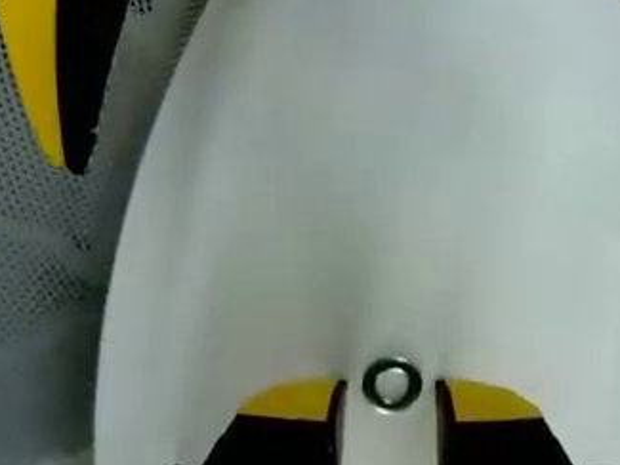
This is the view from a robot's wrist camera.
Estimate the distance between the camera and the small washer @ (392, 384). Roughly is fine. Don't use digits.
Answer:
thirteen centimetres
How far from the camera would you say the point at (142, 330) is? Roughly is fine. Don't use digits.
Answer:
fourteen centimetres
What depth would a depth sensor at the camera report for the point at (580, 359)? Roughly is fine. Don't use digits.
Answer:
twelve centimetres
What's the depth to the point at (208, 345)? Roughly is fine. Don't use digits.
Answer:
fourteen centimetres
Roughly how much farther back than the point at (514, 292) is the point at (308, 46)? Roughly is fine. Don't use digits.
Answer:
two centimetres
